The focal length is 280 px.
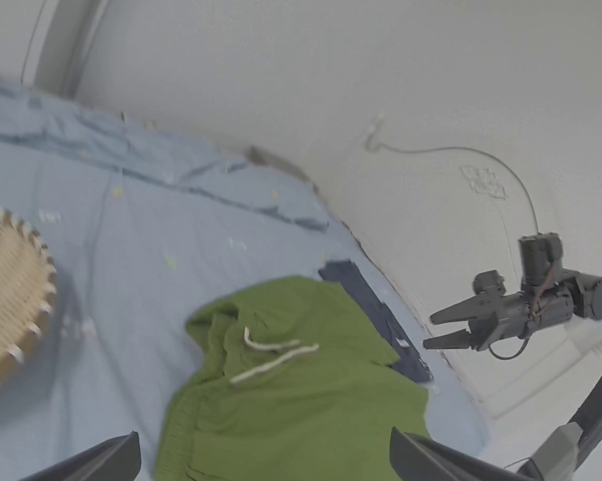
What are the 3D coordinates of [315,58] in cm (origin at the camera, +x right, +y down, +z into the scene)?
(11.3, -117.5, 167.0)

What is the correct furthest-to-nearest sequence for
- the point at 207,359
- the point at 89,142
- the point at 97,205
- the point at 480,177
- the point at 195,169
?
the point at 480,177, the point at 195,169, the point at 89,142, the point at 97,205, the point at 207,359

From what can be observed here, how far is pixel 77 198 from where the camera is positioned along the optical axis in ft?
1.439

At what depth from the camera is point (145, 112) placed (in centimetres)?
143.2

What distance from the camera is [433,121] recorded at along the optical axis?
3.982 feet

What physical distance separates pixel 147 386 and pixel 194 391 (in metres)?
0.056

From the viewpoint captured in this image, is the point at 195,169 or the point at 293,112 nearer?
the point at 195,169

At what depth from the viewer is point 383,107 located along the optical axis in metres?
1.495

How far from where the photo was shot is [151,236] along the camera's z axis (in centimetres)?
48.0

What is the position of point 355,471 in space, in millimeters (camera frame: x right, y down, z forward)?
(88, 316, 298)

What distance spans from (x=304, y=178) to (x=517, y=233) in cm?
127.3

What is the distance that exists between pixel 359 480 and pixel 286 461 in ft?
0.422

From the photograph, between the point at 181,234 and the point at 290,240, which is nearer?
the point at 181,234

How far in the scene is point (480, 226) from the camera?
0.947m

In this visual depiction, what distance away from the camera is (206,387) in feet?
0.903

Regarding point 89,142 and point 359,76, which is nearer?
point 89,142

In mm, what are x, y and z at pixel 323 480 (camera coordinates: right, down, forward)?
(38, 294, 261)

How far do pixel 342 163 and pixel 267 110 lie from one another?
613mm

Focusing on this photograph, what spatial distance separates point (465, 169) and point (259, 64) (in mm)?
1279

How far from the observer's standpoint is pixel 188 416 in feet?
0.782

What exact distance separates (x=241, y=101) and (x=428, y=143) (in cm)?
110.7

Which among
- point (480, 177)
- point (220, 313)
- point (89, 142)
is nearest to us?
point (220, 313)

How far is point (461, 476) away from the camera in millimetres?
49
